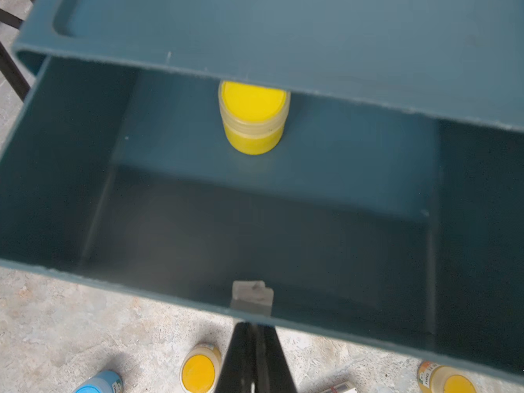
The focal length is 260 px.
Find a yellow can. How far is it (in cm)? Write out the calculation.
Location: (254, 117)
Opposite edges: (221, 115), (284, 125)
Apparent span = √((284 − 221)² + (125 − 115)²) = 64 px
True span ≈ 3.1 cm
Distance = focal length × true span / apparent span = 260 × 3.1 / 64 = 12.6 cm
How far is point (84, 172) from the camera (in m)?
0.133
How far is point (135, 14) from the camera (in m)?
0.095
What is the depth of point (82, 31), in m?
0.099
